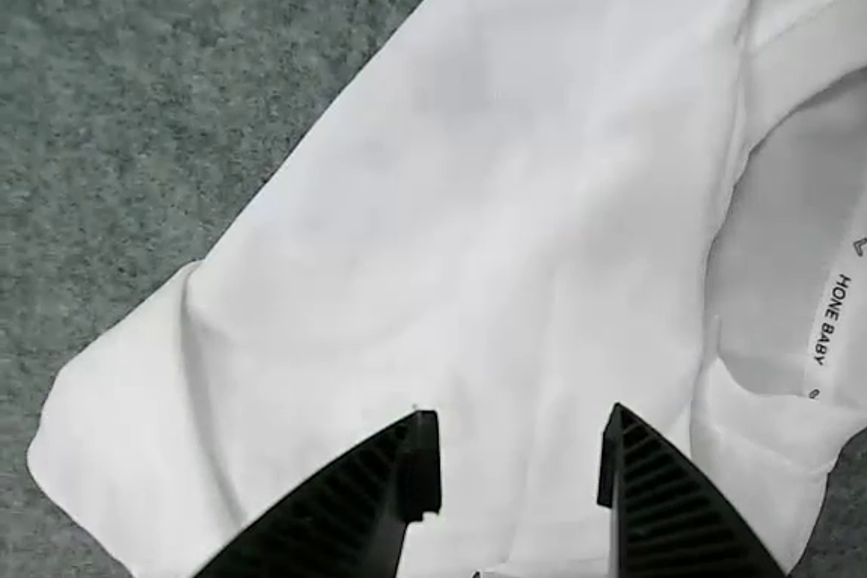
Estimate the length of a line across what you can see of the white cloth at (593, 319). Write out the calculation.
True span ≈ 16.4 cm
Endpoints: (351, 83), (727, 450)
Span in the image = √((727 - 351)² + (450 - 83)²) = 525 px
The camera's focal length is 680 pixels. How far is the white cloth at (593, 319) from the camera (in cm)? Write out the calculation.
Distance = focal length · true span / span in the image = 680 · 16.4 / 525 = 21.2 cm
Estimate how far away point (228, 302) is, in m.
0.21
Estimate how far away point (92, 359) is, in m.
0.22
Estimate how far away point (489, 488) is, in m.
0.22
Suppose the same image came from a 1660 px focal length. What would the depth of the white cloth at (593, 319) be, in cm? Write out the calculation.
Distance = focal length · true span / span in the image = 1660 · 16.4 / 525 = 51.9 cm
